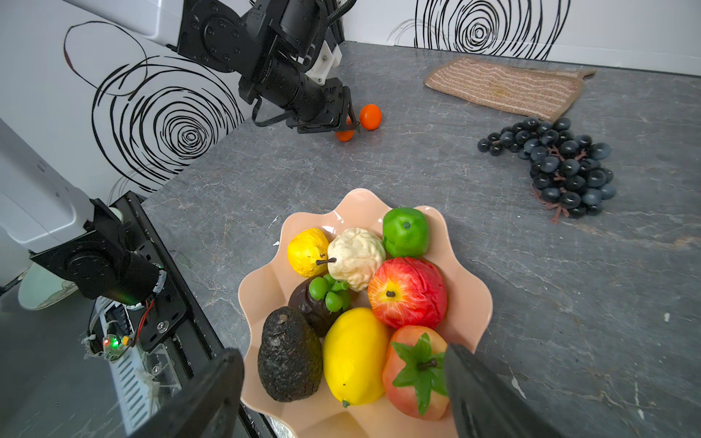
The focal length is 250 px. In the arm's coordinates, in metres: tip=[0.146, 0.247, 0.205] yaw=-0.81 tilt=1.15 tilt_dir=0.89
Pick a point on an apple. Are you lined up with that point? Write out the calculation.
Apple: pixel (408, 291)
Spot straight below the gripper: (383, 388)
Gap right in the picture ≈ 0.030 m
Gap up in the picture ≈ 0.064 m
Picture right, in the arm's axes = (cos(yaw), sin(yaw)) = (cos(-0.81), sin(-0.81)) = (0.689, -0.724)
Picture up, in the arm's axes = (-sin(yaw), cos(yaw)) = (0.724, 0.689)
Move = gap right * picture right + gap up * picture up = 0.030 * (0.689, -0.724) + 0.064 * (0.724, 0.689) = (0.067, 0.022) m
Target = tip + move = (0.146, 0.247) + (0.067, 0.022) = (0.213, 0.269) m
Distance to move = sqrt(0.067^2 + 0.022^2) = 0.071 m
Lined up (within 0.02 m)? 0.071 >= 0.02, so no
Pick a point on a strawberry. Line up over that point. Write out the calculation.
Strawberry: pixel (413, 376)
Spot straight below the gripper: (383, 388)
Gap right in the picture ≈ 0.024 m
Gap up in the picture ≈ 0.005 m
Picture right, in the arm's axes = (cos(yaw), sin(yaw)) = (cos(-0.81), sin(-0.81)) = (0.689, -0.724)
Picture up, in the arm's axes = (-sin(yaw), cos(yaw)) = (0.724, 0.689)
Move = gap right * picture right + gap up * picture up = 0.024 * (0.689, -0.724) + 0.005 * (0.724, 0.689) = (0.020, -0.014) m
Target = tip + move = (0.146, 0.247) + (0.020, -0.014) = (0.166, 0.233) m
Distance to move = sqrt(0.020^2 + (-0.014)^2) = 0.024 m
Already lined up (within 0.02 m)? 0.024 >= 0.02, so no
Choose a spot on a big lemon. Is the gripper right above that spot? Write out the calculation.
Big lemon: pixel (355, 357)
Spot straight below the gripper: (383, 388)
Gap right in the picture ≈ -0.022 m
Gap up in the picture ≈ 0.022 m
Picture right, in the arm's axes = (cos(yaw), sin(yaw)) = (cos(-0.81), sin(-0.81)) = (0.689, -0.724)
Picture up, in the arm's axes = (-sin(yaw), cos(yaw)) = (0.724, 0.689)
Move = gap right * picture right + gap up * picture up = -0.022 * (0.689, -0.724) + 0.022 * (0.724, 0.689) = (0.001, 0.031) m
Target = tip + move = (0.146, 0.247) + (0.001, 0.031) = (0.147, 0.278) m
Distance to move = sqrt(0.001^2 + 0.031^2) = 0.031 m
Lined up (within 0.02 m)? 0.031 >= 0.02, so no
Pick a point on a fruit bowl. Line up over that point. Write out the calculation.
Fruit bowl: pixel (261, 288)
Spot straight below the gripper: (383, 388)
Gap right in the picture ≈ -0.135 m
Gap up in the picture ≈ 0.100 m
Picture right, in the arm's axes = (cos(yaw), sin(yaw)) = (cos(-0.81), sin(-0.81)) = (0.689, -0.724)
Picture up, in the arm's axes = (-sin(yaw), cos(yaw)) = (0.724, 0.689)
Move = gap right * picture right + gap up * picture up = -0.135 * (0.689, -0.724) + 0.100 * (0.724, 0.689) = (-0.021, 0.167) m
Target = tip + move = (0.146, 0.247) + (-0.021, 0.167) = (0.125, 0.414) m
Distance to move = sqrt((-0.021)^2 + 0.167^2) = 0.168 m
Already lined up (within 0.02 m)? 0.168 >= 0.02, so no
